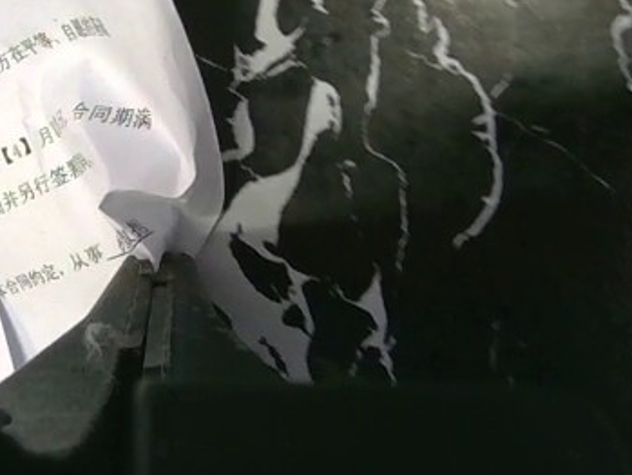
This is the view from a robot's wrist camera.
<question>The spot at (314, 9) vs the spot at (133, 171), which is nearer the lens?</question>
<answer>spot at (314, 9)</answer>
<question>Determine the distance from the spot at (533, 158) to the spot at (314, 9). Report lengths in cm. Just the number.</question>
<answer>4</answer>
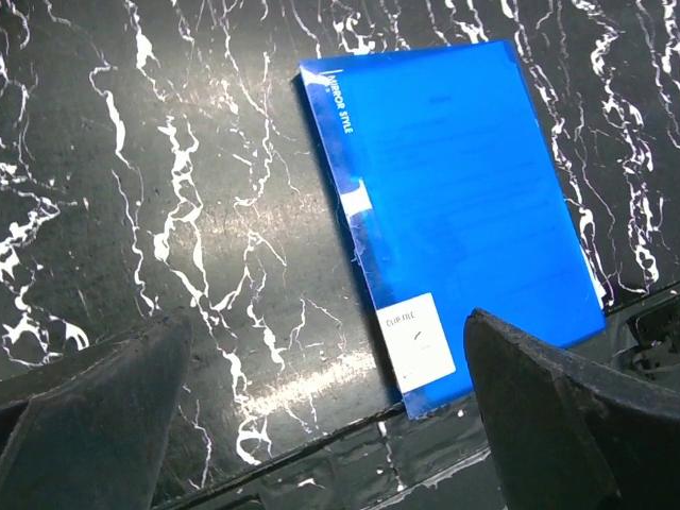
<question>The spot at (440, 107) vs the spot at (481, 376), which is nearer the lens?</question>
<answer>spot at (481, 376)</answer>
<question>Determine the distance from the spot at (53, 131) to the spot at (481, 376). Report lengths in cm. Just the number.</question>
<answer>36</answer>
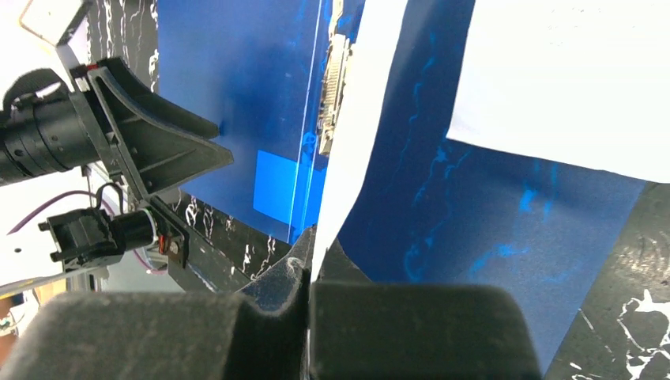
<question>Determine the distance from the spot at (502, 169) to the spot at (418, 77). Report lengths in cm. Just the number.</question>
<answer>9</answer>
